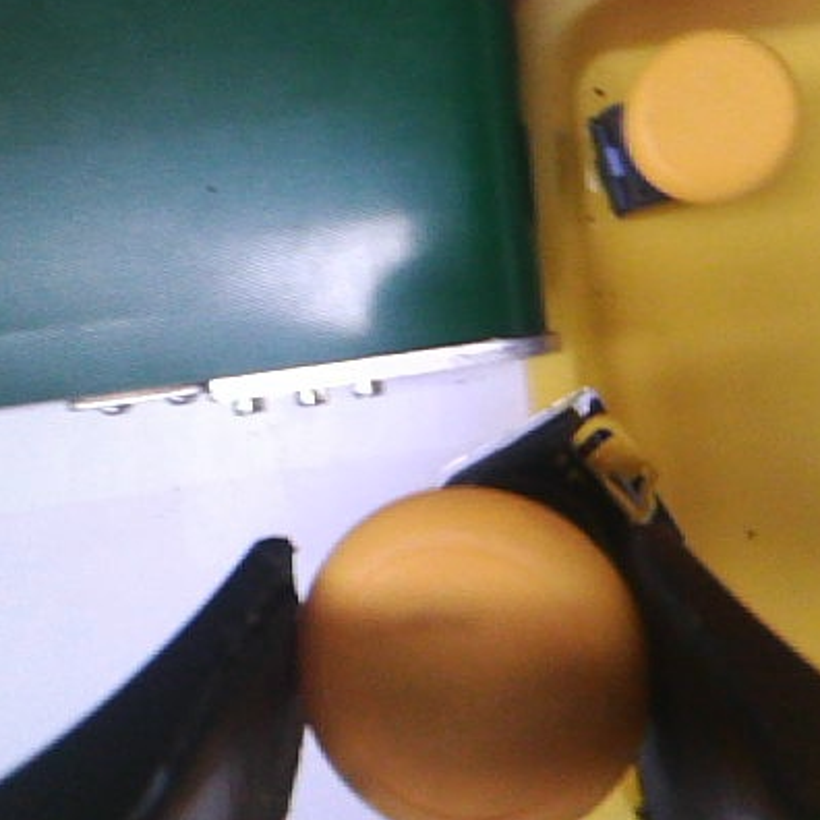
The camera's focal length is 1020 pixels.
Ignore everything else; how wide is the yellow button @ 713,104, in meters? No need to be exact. 0.04 m
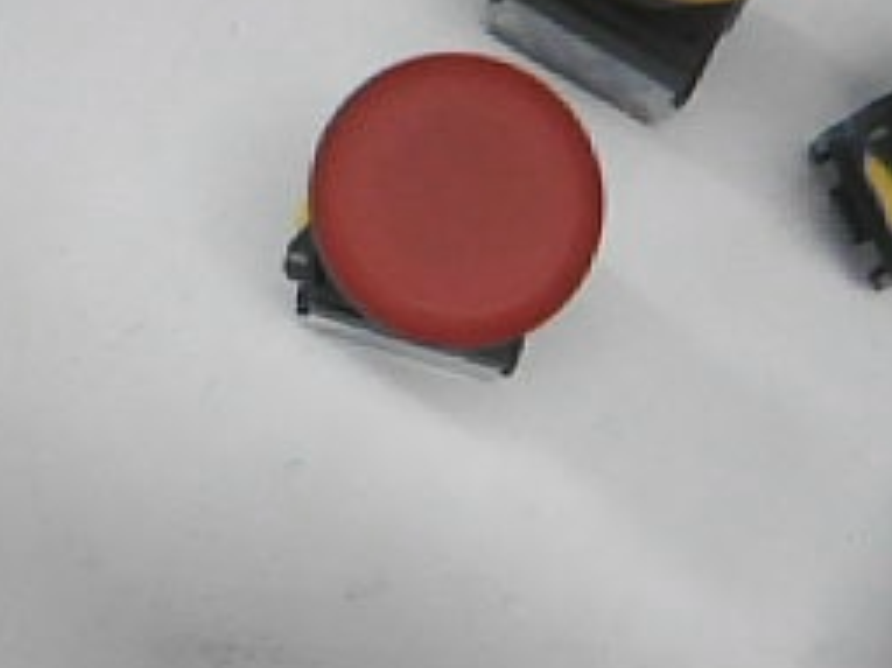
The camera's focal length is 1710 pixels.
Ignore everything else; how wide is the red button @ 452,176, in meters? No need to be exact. 0.04 m
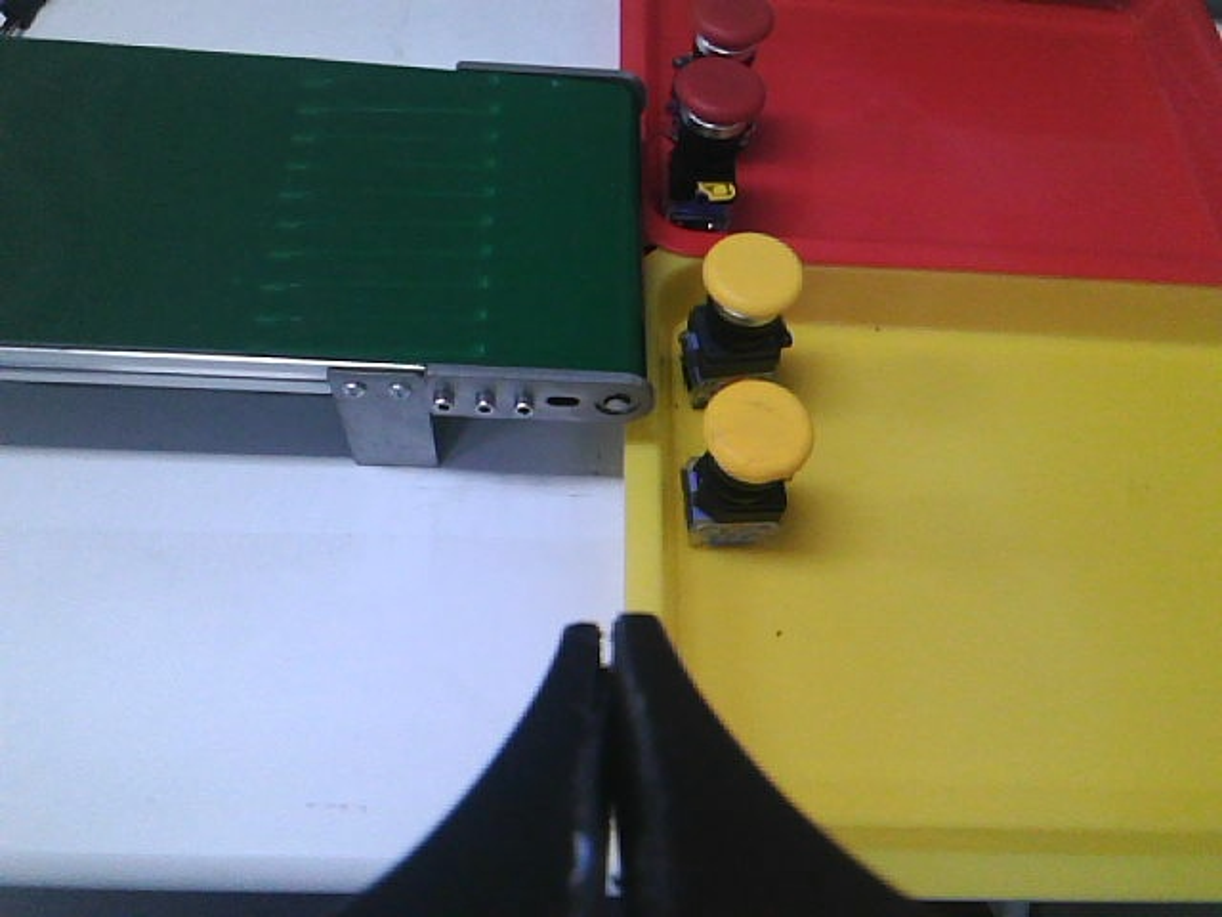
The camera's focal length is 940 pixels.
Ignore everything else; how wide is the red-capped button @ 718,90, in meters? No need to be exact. 0.04 m
